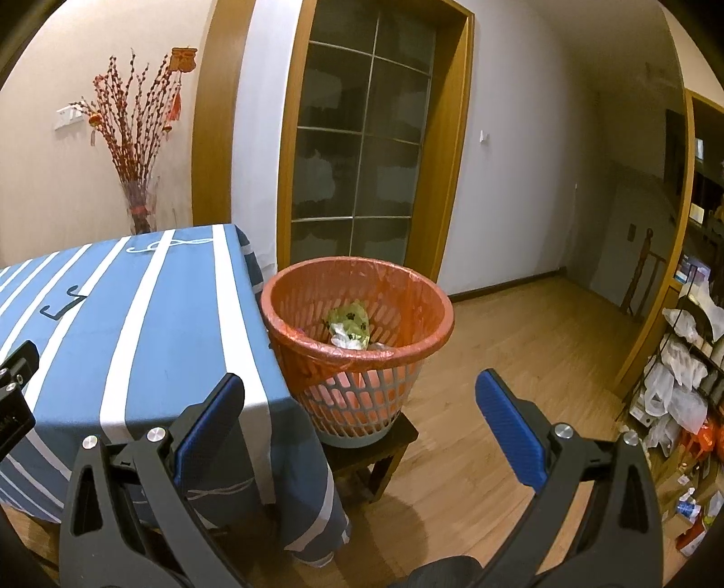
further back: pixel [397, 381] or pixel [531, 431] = Pixel [397, 381].
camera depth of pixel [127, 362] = 0.20 meters.
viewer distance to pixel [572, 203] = 2.50 meters.
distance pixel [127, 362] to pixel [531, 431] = 0.32 meters.
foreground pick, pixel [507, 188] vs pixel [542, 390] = Pixel [542, 390].
